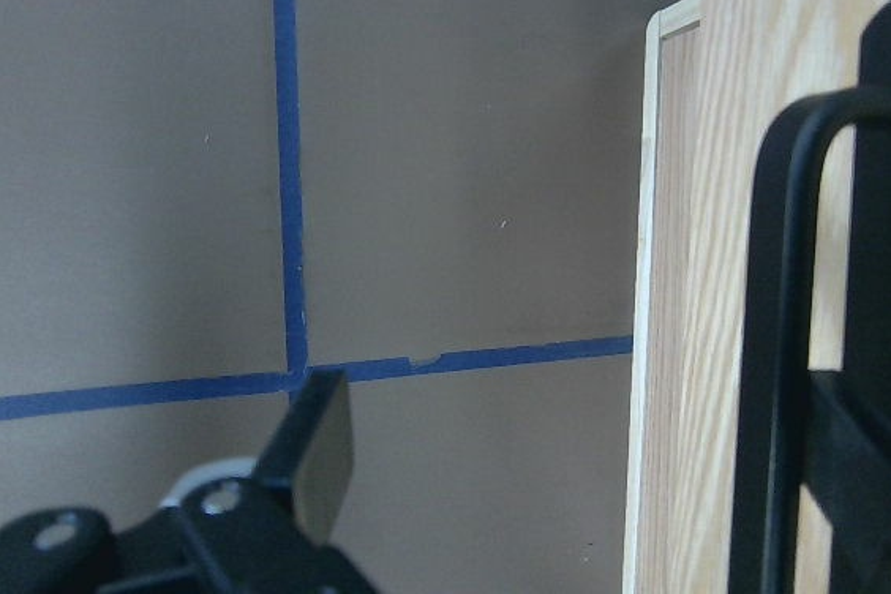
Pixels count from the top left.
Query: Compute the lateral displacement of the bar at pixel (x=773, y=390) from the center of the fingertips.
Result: 36 mm to the right
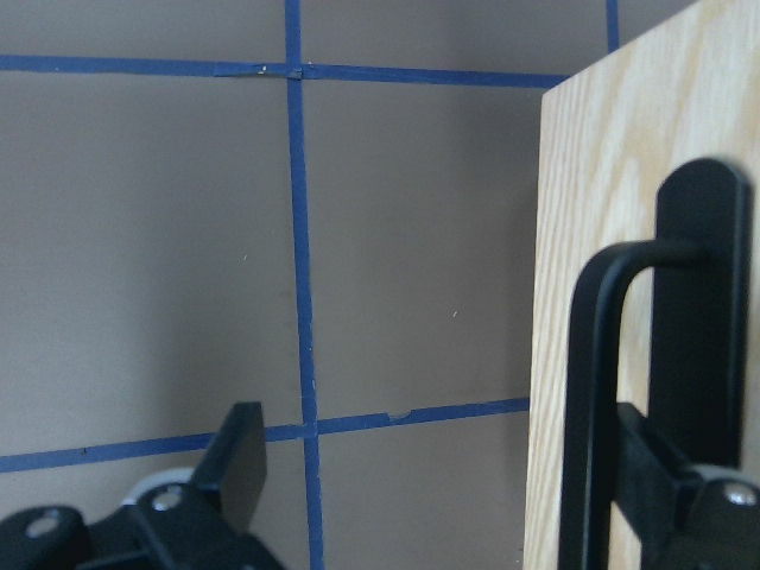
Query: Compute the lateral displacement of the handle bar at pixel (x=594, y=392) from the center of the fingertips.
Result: 39 mm to the right
